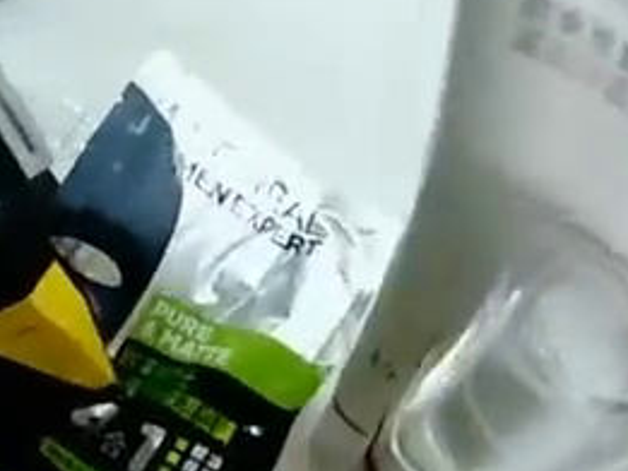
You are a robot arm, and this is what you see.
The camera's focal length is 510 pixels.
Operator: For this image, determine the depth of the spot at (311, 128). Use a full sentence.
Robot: The range from the camera to the spot at (311, 128) is 27.4 centimeters.
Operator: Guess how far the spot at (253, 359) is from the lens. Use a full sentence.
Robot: The camera's distance to the spot at (253, 359) comes out to 15.8 centimeters.
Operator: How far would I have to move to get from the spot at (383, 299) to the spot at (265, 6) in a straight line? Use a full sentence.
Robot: As the crow flies, the spot at (383, 299) to the spot at (265, 6) is 34.9 centimeters.
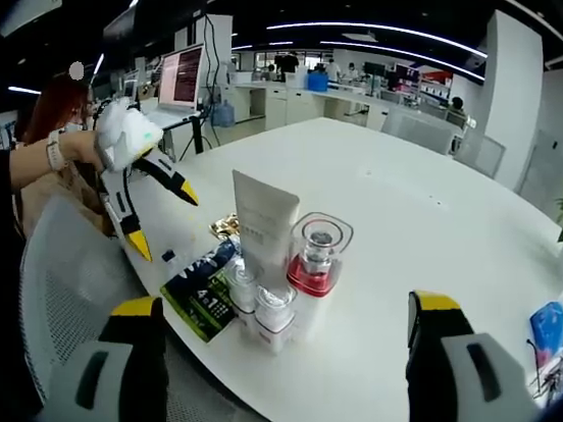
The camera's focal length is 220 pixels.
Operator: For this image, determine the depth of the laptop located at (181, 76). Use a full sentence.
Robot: The range from the camera to the laptop located at (181, 76) is 58.9 centimeters.
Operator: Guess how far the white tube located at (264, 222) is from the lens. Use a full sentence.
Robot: The camera's distance to the white tube located at (264, 222) comes out to 15.6 centimeters.
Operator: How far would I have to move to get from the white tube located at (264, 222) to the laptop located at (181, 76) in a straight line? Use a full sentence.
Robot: As the crow flies, the white tube located at (264, 222) to the laptop located at (181, 76) is 73.0 centimeters.
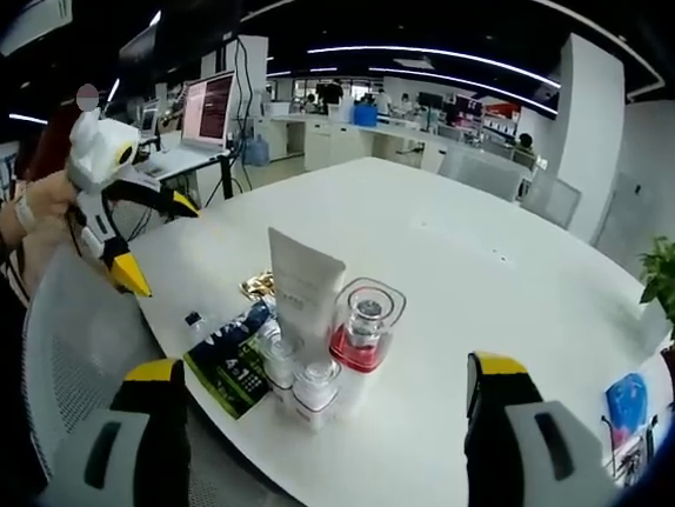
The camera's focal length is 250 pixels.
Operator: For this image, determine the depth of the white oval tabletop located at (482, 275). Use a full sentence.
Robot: The range from the camera to the white oval tabletop located at (482, 275) is 44.1 centimeters.
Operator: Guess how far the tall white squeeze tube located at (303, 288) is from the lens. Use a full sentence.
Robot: The camera's distance to the tall white squeeze tube located at (303, 288) comes out to 15.6 centimeters.
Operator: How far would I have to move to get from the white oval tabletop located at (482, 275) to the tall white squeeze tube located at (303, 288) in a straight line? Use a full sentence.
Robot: As the crow flies, the white oval tabletop located at (482, 275) to the tall white squeeze tube located at (303, 288) is 42.6 centimeters.
